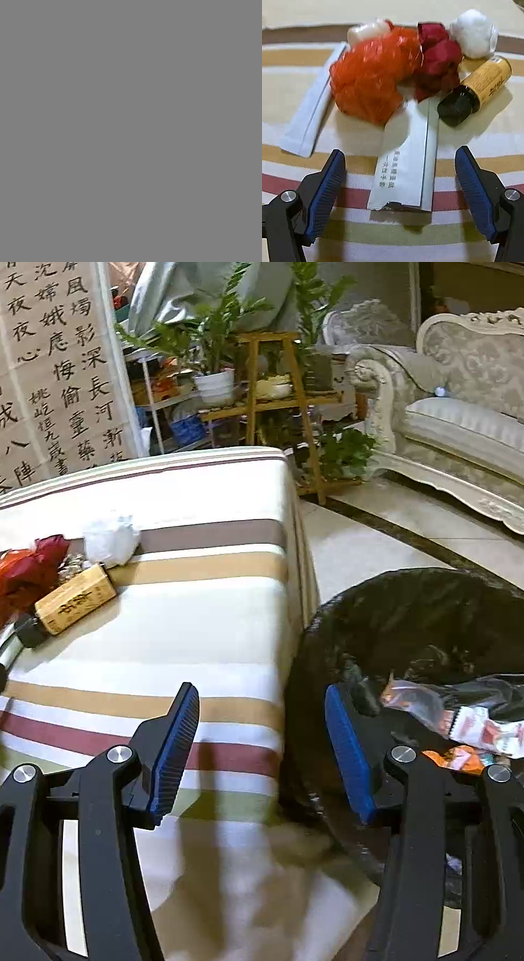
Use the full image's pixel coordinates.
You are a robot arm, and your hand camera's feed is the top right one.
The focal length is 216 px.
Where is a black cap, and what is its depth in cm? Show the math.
Location: (458, 105)
Edge pixels: (441, 120), (472, 92)
Size in the image = √((472 - 441)² + (120 - 92)²) = 42 px
Real size ≈ 2.7 cm
Distance = focal length · real size / size in the image = 216 · 2.7 / 42 = 13.9 cm
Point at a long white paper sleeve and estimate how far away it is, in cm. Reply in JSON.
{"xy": [407, 169], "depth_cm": 11.1}
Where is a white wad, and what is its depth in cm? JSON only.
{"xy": [474, 36], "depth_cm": 17.0}
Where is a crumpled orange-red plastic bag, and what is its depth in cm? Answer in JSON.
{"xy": [372, 78], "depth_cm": 11.7}
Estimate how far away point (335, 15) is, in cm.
22.3
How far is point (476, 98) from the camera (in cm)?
13.5
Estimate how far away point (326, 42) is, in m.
0.192
